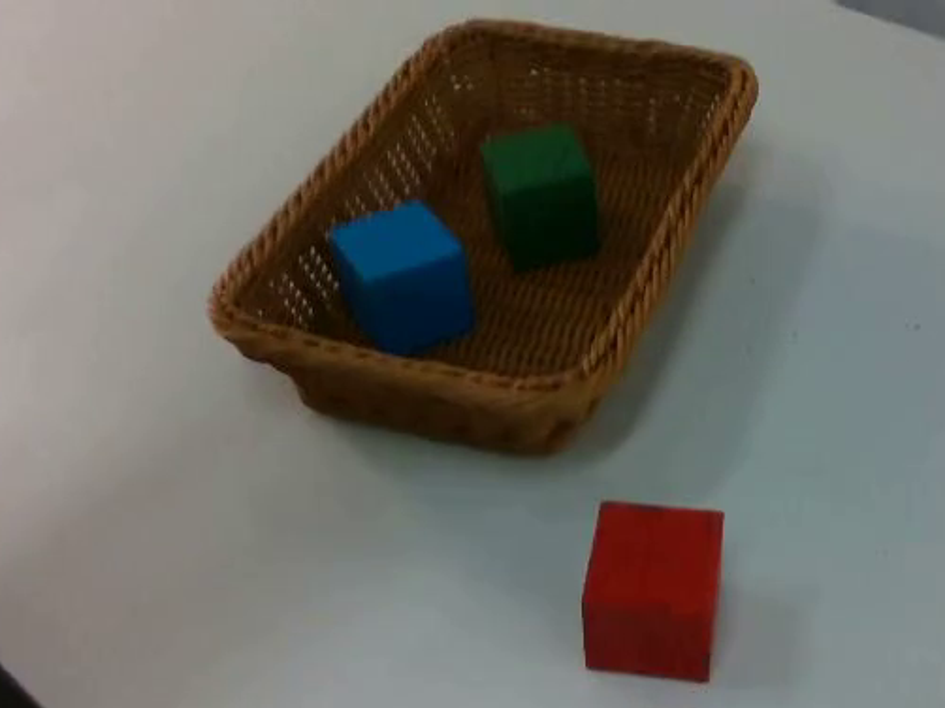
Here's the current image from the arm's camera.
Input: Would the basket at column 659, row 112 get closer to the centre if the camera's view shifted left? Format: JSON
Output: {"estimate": "no"}
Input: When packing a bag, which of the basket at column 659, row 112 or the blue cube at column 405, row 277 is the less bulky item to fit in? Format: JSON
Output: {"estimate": "the blue cube"}
